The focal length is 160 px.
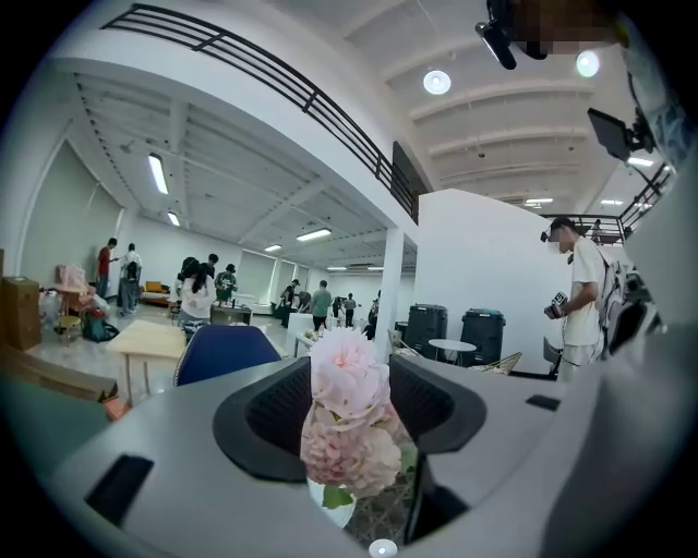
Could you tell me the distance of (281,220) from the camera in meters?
3.355

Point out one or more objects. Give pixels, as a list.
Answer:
- flowers (349, 411)
- vase (333, 514)

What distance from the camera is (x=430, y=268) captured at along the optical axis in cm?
294.6

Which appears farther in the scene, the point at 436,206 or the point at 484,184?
the point at 484,184

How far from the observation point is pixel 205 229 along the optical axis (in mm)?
3887

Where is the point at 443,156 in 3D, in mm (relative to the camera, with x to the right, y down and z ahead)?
(2735, -3563, 3785)

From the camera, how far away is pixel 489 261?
7.661 feet

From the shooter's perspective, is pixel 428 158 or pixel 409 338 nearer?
pixel 409 338

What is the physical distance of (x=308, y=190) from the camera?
7.053 feet

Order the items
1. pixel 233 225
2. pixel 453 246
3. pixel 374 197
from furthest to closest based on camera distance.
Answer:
pixel 233 225, pixel 453 246, pixel 374 197

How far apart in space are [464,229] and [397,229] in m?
1.354

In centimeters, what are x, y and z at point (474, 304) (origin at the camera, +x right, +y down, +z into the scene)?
(208.2, 44.9, 233.8)

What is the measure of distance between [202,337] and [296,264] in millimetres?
5165

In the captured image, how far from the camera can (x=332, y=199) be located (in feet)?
8.154

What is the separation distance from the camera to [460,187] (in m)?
4.710

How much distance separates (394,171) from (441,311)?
2.671 metres

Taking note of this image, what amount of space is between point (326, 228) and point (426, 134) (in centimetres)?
385.2

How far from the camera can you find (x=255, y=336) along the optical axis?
23.18 inches
